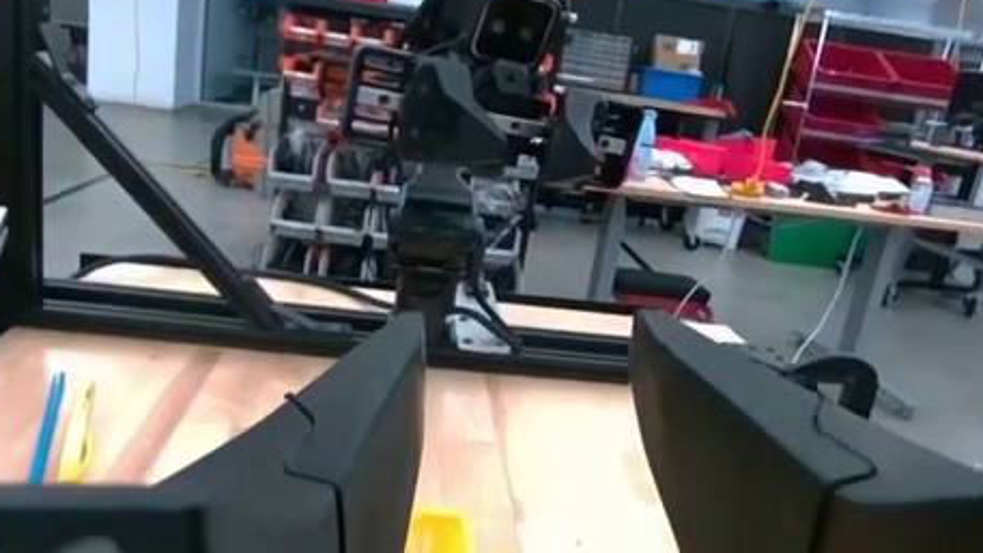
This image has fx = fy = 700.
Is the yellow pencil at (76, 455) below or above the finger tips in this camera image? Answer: below
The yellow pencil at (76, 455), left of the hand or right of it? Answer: left
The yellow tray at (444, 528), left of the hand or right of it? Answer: left
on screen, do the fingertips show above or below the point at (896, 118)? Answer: below
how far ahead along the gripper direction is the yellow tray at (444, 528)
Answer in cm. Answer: about 17.7 centimetres
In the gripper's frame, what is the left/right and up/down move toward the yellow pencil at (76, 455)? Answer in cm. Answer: 25.6 centimetres left, then 23.9 centimetres down
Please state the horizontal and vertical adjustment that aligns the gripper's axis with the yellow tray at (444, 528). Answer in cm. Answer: 1.9 centimetres left, then 21.2 centimetres down
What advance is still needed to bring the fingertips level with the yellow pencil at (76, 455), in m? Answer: about 0.264 metres
